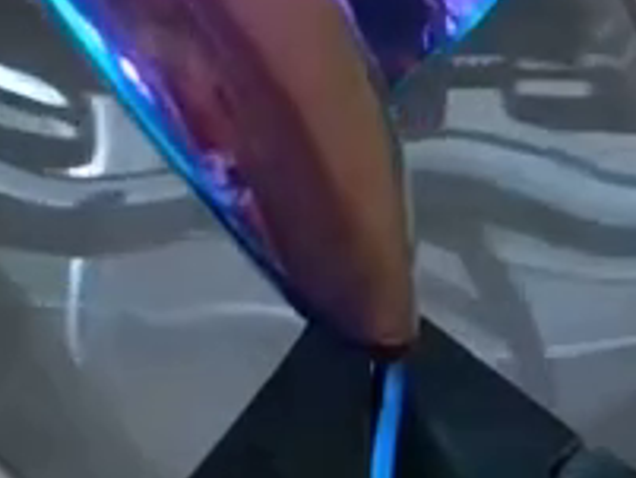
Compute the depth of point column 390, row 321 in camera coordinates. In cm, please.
About 9.8 centimeters

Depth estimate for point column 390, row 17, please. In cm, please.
About 11.5 centimeters

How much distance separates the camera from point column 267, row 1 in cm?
About 9.0 centimeters

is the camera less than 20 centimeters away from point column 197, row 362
Yep

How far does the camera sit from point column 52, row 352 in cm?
About 17.0 centimeters

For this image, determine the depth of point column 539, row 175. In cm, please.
About 16.4 centimeters

